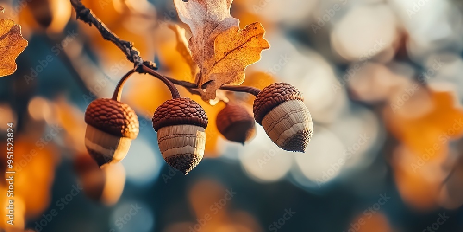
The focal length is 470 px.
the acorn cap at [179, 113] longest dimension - 1.9 cm.
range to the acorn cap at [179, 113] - 16.6 cm.
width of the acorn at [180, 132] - 1.7 cm.
